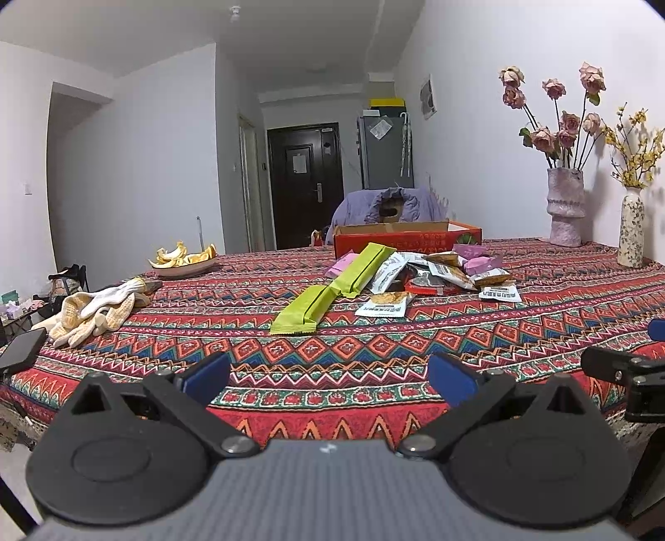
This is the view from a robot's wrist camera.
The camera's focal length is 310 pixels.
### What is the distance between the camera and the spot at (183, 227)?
about 2.91m

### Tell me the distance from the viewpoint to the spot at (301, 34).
about 2.52m

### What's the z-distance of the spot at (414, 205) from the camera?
about 1.46m

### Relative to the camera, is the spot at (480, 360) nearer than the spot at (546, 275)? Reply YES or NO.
YES

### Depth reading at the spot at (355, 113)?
about 4.55m

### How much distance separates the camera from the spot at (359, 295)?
about 0.48m

